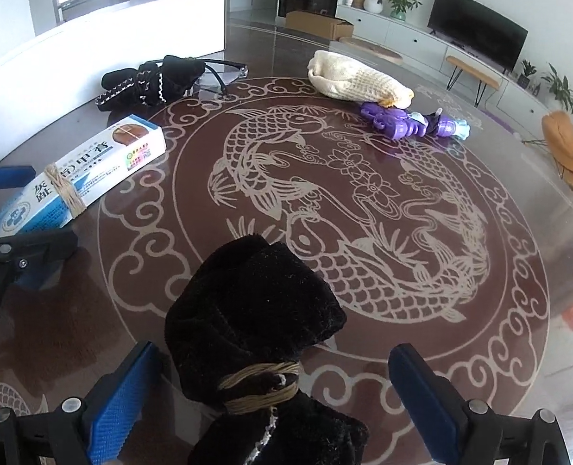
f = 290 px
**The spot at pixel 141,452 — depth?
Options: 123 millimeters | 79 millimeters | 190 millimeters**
79 millimeters

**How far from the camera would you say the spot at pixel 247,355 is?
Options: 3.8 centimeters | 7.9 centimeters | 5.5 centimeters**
7.9 centimeters

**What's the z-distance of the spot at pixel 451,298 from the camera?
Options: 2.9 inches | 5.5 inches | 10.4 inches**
5.5 inches

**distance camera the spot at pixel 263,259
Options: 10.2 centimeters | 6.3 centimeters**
10.2 centimeters

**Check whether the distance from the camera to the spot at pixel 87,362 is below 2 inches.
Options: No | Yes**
No

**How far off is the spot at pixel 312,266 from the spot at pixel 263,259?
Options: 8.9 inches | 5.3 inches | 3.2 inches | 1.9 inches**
1.9 inches

